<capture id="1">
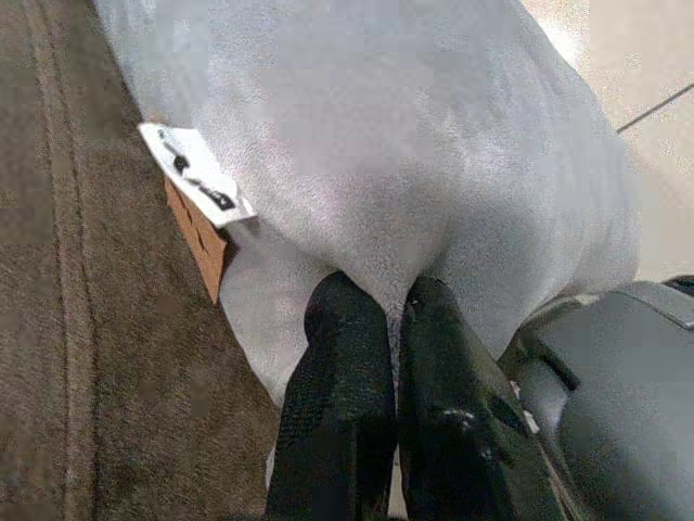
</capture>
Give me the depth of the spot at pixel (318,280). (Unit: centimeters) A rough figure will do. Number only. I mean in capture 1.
9
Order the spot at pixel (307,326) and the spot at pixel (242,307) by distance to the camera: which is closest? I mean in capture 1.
spot at pixel (307,326)
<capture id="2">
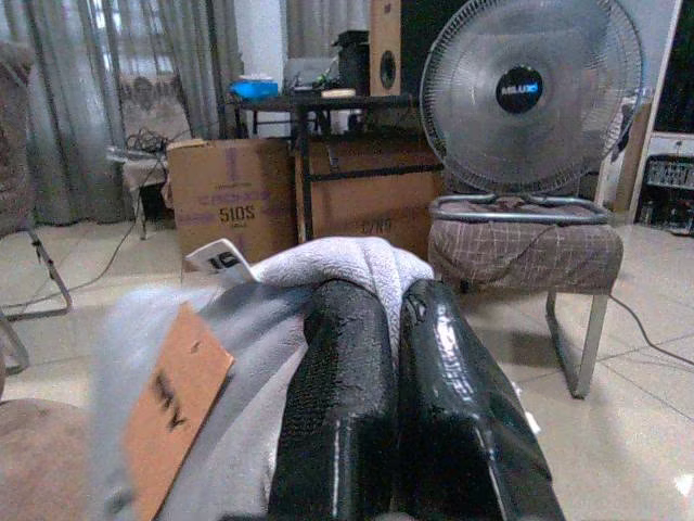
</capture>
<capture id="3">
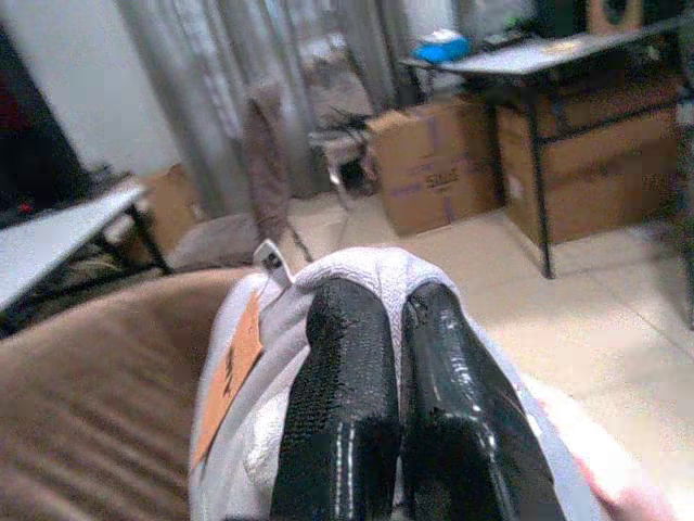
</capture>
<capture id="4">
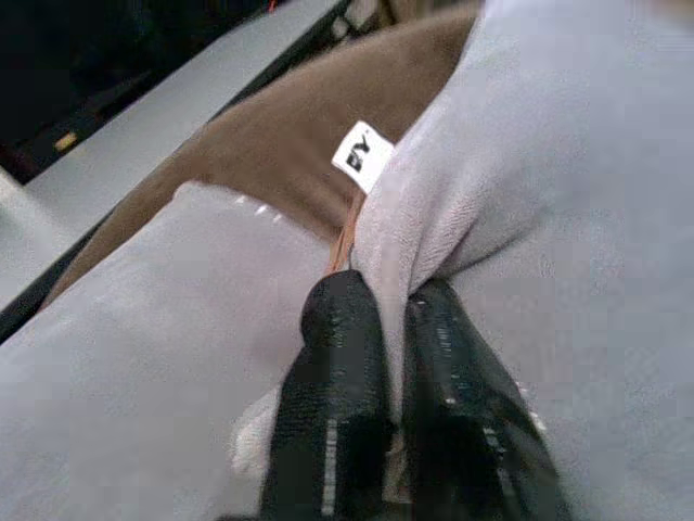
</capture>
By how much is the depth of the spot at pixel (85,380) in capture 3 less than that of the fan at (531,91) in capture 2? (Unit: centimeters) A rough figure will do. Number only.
37
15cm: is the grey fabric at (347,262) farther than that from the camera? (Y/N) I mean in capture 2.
N.
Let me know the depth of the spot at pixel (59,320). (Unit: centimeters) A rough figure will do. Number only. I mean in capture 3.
60
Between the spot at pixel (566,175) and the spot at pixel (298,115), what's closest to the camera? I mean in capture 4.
spot at pixel (566,175)
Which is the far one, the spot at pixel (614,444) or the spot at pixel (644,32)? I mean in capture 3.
spot at pixel (644,32)
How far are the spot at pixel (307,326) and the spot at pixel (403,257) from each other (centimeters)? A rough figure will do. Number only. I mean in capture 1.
2
